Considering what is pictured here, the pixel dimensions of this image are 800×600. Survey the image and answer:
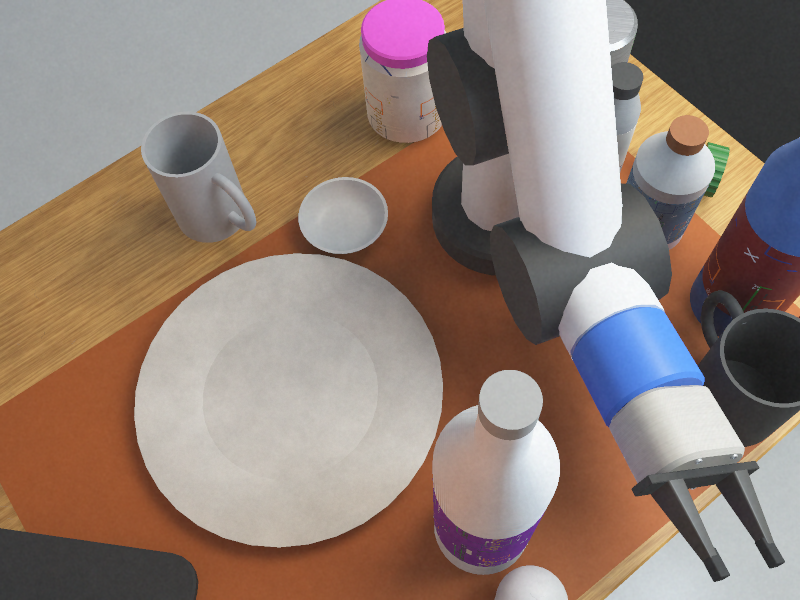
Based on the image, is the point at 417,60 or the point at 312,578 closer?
the point at 312,578

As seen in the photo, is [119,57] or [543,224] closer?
[543,224]

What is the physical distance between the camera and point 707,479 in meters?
0.546

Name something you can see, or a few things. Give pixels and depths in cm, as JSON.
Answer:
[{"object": "mug", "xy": [754, 365], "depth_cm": 70.6}, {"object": "plate", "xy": [288, 400], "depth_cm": 71.5}]

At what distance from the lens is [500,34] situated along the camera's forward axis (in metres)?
0.520

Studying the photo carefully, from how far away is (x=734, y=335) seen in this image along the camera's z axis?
66.3 cm

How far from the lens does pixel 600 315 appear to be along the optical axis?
1.910 feet

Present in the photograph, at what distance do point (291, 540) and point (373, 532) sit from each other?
0.065 m

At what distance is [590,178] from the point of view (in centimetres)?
56.4

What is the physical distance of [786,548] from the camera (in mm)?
1334

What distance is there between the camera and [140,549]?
2.164ft

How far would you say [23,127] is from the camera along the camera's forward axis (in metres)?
1.775

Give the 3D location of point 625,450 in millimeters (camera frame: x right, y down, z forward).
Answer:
(150, 100, 554)

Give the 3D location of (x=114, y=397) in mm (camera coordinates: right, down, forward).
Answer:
(-249, 85, 727)

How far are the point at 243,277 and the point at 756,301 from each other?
0.437 metres

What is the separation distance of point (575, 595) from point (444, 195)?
0.358m

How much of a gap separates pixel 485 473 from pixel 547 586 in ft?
0.624

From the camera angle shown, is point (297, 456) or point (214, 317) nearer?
point (297, 456)
